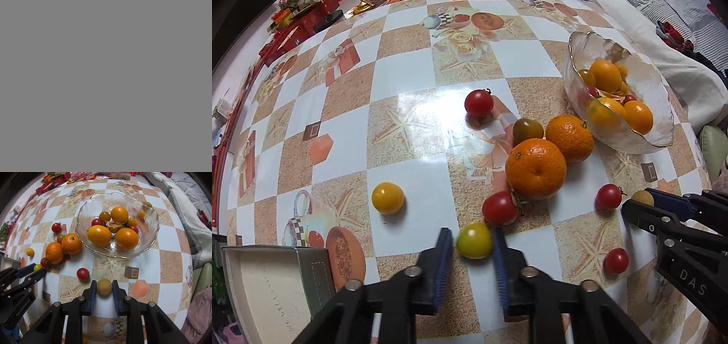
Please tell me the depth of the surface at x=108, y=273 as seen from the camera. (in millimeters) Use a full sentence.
Along the camera's viewing axis, the surface at x=108, y=273 is 132 millimetres out.
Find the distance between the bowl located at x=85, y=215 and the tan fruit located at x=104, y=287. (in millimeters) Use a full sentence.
The bowl located at x=85, y=215 and the tan fruit located at x=104, y=287 sit about 117 millimetres from each other.
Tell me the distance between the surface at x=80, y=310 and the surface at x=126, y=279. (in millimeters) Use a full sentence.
The vector from the surface at x=80, y=310 to the surface at x=126, y=279 has a length of 90 millimetres.
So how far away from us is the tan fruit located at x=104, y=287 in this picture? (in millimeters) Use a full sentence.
The camera sees the tan fruit located at x=104, y=287 at a depth of 108 millimetres.
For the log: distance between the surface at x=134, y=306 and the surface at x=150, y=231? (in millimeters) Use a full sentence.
The distance separating the surface at x=134, y=306 and the surface at x=150, y=231 is roughly 111 millimetres.
